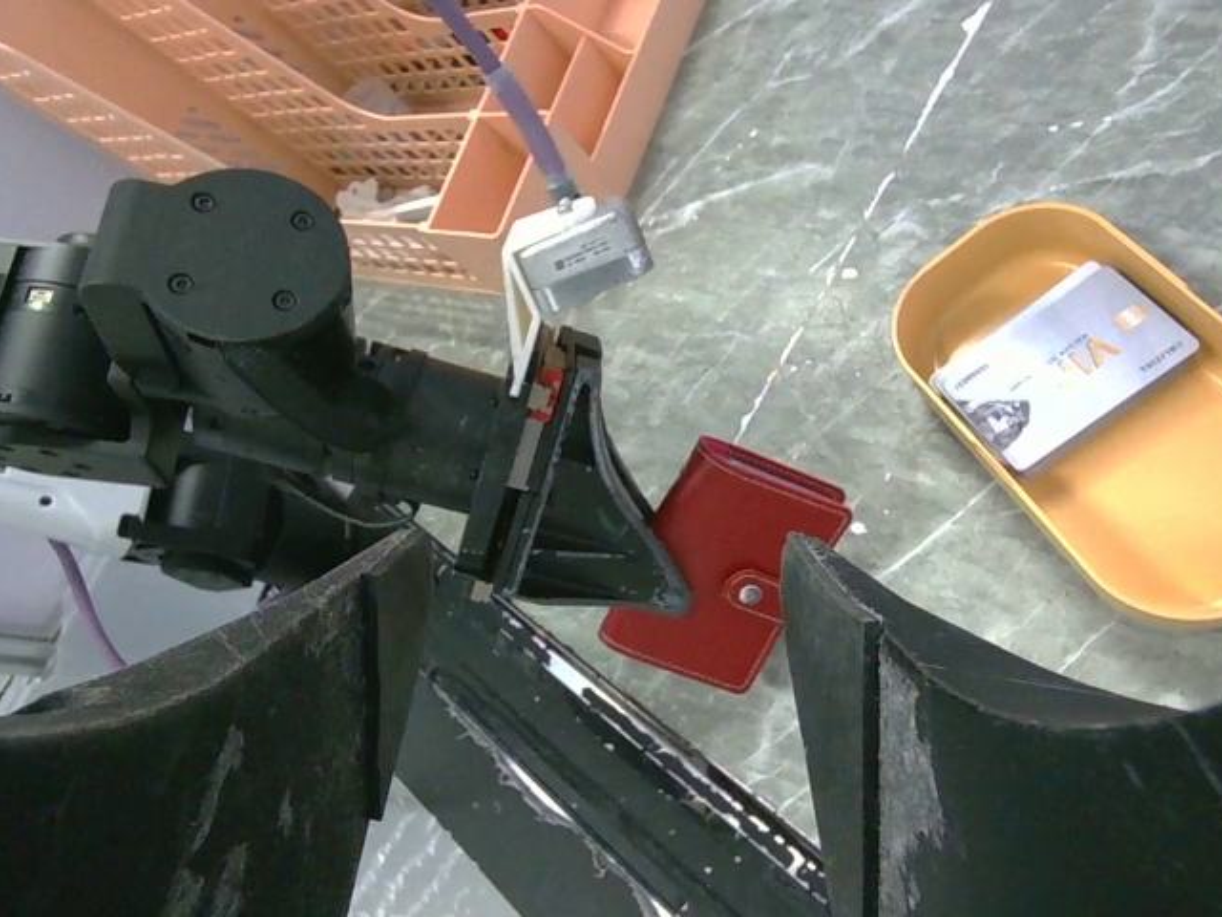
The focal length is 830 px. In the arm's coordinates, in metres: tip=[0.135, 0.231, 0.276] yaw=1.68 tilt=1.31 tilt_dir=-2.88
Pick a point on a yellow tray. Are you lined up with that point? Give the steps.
Yellow tray: at (1215, 495)
Where the gripper would land, going straight down: (927, 704)
Offset right in the image ≈ 0.123 m
Offset up in the image ≈ 0.073 m
Image right, in the arm's axes = (cos(yaw), sin(yaw)) = (cos(1.68), sin(1.68)) = (-0.109, 0.994)
Image up, in the arm's axes = (-sin(yaw), cos(yaw)) = (-0.994, -0.109)
Move = offset right * image right + offset up * image up = 0.123 * (-0.109, 0.994) + 0.073 * (-0.994, -0.109) = (-0.086, 0.114) m
Goal = tip + move = (0.135, 0.231) + (-0.086, 0.114) = (0.049, 0.345) m
Length of the move = sqrt((-0.086)^2 + 0.114^2) = 0.143 m
Lined up (within 0.02 m)? 0.143 >= 0.02, so no
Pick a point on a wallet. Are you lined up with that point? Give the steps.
Wallet: at (743, 497)
Where the gripper would land, going straight down: (927, 704)
Offset right in the image ≈ -0.048 m
Offset up in the image ≈ 0.078 m
Image right, in the arm's axes = (cos(yaw), sin(yaw)) = (cos(1.68), sin(1.68)) = (-0.109, 0.994)
Image up, in the arm's axes = (-sin(yaw), cos(yaw)) = (-0.994, -0.109)
Move = offset right * image right + offset up * image up = -0.048 * (-0.109, 0.994) + 0.078 * (-0.994, -0.109) = (-0.072, -0.056) m
Goal = tip + move = (0.135, 0.231) + (-0.072, -0.056) = (0.063, 0.175) m
Length of the move = sqrt((-0.072)^2 + (-0.056)^2) = 0.091 m
Lined up (within 0.02 m)? 0.091 >= 0.02, so no
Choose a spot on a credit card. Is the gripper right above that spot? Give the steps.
Credit card: at (1091, 344)
Where the gripper would land, going straight down: (927, 704)
Offset right in the image ≈ 0.092 m
Offset up in the image ≈ 0.139 m
Image right, in the arm's axes = (cos(yaw), sin(yaw)) = (cos(1.68), sin(1.68)) = (-0.109, 0.994)
Image up, in the arm's axes = (-sin(yaw), cos(yaw)) = (-0.994, -0.109)
Move = offset right * image right + offset up * image up = 0.092 * (-0.109, 0.994) + 0.139 * (-0.994, -0.109) = (-0.148, 0.076) m
Goal = tip + move = (0.135, 0.231) + (-0.148, 0.076) = (-0.013, 0.307) m
Length of the move = sqrt((-0.148)^2 + 0.076^2) = 0.166 m
Lined up (within 0.02 m)? 0.166 >= 0.02, so no
